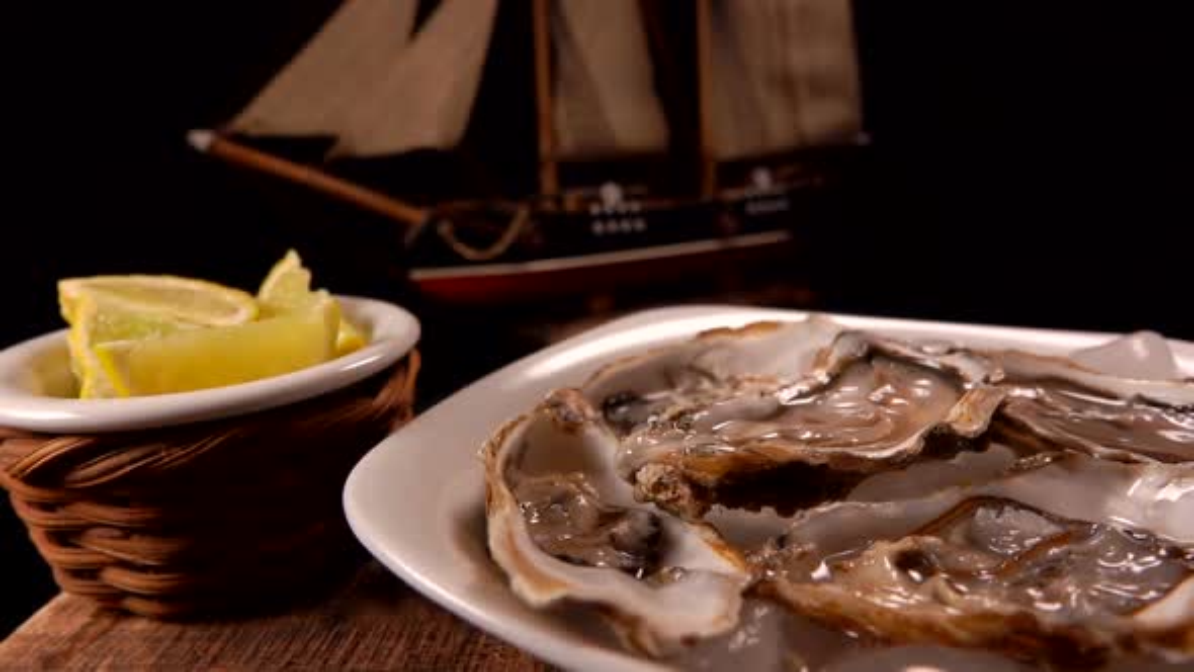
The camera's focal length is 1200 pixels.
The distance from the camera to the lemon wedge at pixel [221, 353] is 302 millimetres.
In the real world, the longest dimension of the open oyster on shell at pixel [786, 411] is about 86 millimetres.
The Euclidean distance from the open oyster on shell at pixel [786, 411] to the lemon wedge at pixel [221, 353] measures 141 millimetres.
